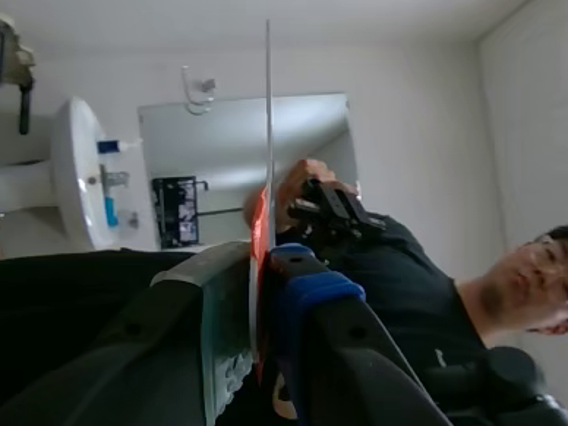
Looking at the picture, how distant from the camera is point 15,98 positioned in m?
2.233

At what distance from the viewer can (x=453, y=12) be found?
2197mm

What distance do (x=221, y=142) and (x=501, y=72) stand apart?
1.274 m

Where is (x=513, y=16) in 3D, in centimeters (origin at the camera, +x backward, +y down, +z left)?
(-225.7, -77.5, -90.7)

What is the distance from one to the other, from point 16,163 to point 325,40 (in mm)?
1287

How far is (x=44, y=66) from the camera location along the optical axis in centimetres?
228.9

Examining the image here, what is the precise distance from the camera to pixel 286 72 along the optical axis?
7.913 feet

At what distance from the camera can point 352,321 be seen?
0.094m

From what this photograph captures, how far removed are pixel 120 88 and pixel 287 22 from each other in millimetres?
708

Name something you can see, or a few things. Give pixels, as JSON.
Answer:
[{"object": "thin clear strip", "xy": [270, 122]}]

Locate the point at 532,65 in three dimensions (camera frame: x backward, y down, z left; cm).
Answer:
(-217.5, -56.7, -95.3)

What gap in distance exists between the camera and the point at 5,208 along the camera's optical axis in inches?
80.87

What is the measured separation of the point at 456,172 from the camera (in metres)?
2.492

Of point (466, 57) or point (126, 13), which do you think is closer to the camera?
point (126, 13)

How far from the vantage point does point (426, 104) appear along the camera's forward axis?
8.162ft

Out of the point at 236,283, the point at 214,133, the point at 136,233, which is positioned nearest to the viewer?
the point at 236,283

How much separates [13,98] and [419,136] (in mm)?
1623

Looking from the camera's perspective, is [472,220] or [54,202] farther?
[472,220]
